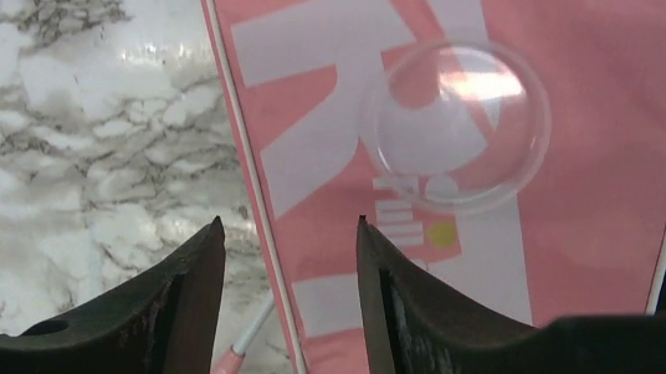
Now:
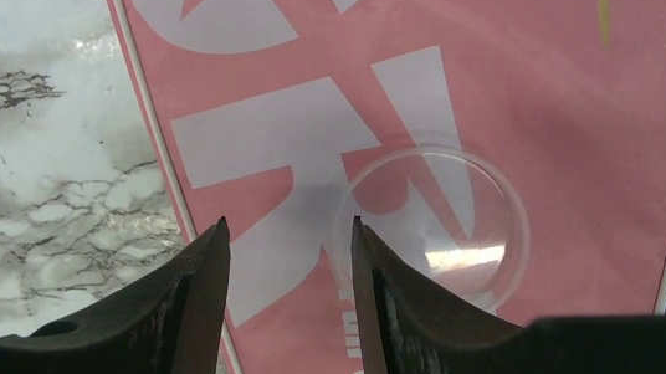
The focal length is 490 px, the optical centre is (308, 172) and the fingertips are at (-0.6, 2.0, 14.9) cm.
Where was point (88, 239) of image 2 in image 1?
[145, 153]
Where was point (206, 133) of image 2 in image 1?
[262, 36]
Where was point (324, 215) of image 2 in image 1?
[363, 108]
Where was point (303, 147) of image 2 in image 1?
[348, 45]
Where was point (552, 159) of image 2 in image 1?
[571, 53]
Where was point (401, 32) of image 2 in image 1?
out of view
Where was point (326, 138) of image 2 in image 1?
[368, 37]
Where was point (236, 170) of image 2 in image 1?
[287, 69]
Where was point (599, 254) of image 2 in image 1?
[616, 145]
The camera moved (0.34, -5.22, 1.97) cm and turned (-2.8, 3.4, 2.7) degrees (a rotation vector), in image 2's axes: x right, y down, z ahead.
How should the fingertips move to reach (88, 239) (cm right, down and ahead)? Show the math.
Same point in image 1: (145, 153)
Lens distortion: small
Without the rotation = (145, 153) rotated by (2.8, -3.4, -2.7) degrees = (110, 137)
Disparity in y = 137 - 239 = -102 px
Pixels from centre = 137 - 172 = -35 px
Depth = (focal length · move down - pixels from centre · move ahead) / disparity = (490 · (-5.22) - (-35) · 1.97) / (-102) = (-2557.8 - (-68.95)) / (-102) = -2488.85 / (-102) = 24.4 cm
Right of the camera = (x - centre x) · depth / focal length = (88 - 308) · 24.4 / 490 = -11.0 cm
Down from the camera = (y - centre y) · depth / focal length = (239 - 172) · 24.4 / 490 = 3.3 cm
Offset = (right, down, depth) - fingertips = (-11.0, 3.3, 24.4) - (-0.6, 2.0, 14.9) = (-10.4, 1.3, 9.5) cm
Between the fingers? no
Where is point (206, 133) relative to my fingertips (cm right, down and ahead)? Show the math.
Same point in image 1: (262, 36)
Lens distortion: small
Without the rotation = (262, 36) rotated by (2.8, -3.4, -2.7) degrees = (224, 12)
Disparity in y = 12 - 133 = -121 px
Pixels from centre = 12 - 172 = -160 px
Depth = (focal length · move down - pixels from centre · move ahead) / disparity = (490 · (-5.22) - (-160) · 1.97) / (-121) = (-2557.8 - (-315.2)) / (-121) = -2242.6 / (-121) = 18.5 cm
Right of the camera = (x - centre x) · depth / focal length = (206 - 308) · 18.5 / 490 = -3.9 cm
Down from the camera = (y - centre y) · depth / focal length = (133 - 172) · 18.5 / 490 = -1.5 cm
Offset = (right, down, depth) - fingertips = (-3.9, -1.5, 18.5) - (-0.6, 2.0, 14.9) = (-3.3, -3.5, 3.6) cm
Between the fingers? no
